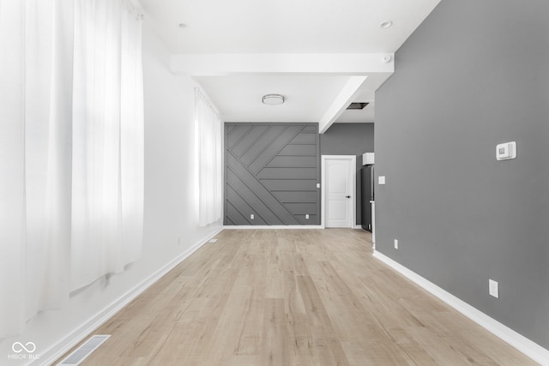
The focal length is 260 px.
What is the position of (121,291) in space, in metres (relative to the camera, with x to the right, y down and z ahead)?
(-1.34, 0.95, 2.28)

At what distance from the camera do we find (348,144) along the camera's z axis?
7.35 metres

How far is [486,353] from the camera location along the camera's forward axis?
1.61 m

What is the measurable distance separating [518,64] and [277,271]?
2.89 m

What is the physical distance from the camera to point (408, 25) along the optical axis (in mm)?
2934

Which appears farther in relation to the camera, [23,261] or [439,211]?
[439,211]

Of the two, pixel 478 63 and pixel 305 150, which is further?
pixel 305 150

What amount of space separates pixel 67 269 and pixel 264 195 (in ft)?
18.8

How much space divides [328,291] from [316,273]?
0.60 meters

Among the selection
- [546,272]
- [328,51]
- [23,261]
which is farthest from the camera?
[328,51]

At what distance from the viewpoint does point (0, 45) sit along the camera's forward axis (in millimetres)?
1156

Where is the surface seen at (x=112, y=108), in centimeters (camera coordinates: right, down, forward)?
(-126, -58, 204)

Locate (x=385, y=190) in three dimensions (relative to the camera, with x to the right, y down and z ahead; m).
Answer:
(1.61, 0.11, 3.77)

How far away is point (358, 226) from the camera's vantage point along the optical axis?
23.8ft

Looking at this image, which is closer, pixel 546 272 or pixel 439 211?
pixel 546 272

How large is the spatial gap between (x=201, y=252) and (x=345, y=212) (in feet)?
14.6

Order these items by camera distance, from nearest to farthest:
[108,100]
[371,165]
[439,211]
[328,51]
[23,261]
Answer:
[23,261] → [108,100] → [439,211] → [328,51] → [371,165]

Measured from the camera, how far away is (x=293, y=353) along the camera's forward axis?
159 cm

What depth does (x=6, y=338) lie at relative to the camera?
3.94 feet

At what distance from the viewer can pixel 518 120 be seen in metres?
1.71

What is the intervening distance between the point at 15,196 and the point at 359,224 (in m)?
7.14

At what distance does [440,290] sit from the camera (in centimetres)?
247

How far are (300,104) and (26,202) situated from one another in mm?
5080
